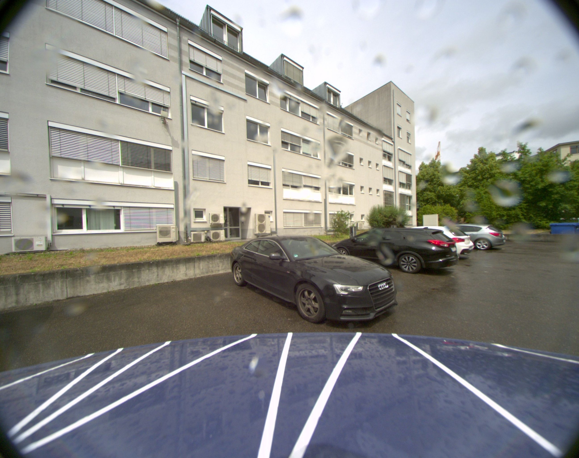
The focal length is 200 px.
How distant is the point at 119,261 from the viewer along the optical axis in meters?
6.62

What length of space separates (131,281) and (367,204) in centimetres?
2167

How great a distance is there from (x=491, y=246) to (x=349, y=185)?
12.1 m

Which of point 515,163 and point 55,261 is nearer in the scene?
point 55,261

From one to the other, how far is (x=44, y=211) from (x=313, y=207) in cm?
1487

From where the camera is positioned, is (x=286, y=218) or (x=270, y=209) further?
(x=286, y=218)

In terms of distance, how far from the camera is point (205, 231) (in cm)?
1169

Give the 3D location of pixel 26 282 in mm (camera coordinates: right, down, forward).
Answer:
(-5592, 1072, 4299)

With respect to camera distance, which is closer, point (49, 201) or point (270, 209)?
point (49, 201)

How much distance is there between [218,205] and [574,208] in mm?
29347

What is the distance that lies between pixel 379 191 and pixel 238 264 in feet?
76.4

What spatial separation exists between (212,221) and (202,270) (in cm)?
560

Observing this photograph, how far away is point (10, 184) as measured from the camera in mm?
7440

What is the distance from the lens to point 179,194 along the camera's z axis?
10.9 meters

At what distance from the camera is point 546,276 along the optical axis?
6.23m

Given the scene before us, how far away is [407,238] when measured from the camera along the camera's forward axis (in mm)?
6568

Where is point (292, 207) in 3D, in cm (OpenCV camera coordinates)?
(18, -185, 1585)

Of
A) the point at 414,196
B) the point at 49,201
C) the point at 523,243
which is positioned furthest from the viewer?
the point at 414,196

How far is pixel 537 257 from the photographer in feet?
31.1

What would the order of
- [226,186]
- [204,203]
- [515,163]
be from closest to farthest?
[204,203] → [226,186] → [515,163]

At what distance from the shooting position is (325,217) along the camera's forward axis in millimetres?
18047

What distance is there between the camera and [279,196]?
15052mm

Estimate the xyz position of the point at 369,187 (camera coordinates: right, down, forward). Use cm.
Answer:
(879, -493, 2271)
